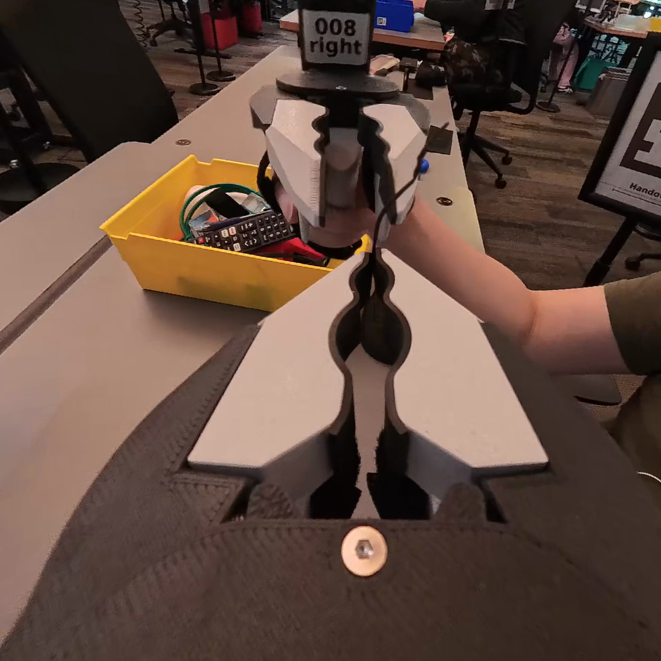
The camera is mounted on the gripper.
How far away does pixel (618, 209) sit from the point where this was shot?
a: 0.696 m
b: 0.341 m
-> a
distance from camera to pixel (495, 183)?
a: 2.212 m
b: 1.237 m
c: 0.691 m
d: 0.387 m
-> a
So how far away from us is pixel (653, 174) in this picture?
a: 0.621 m
b: 0.385 m
-> a
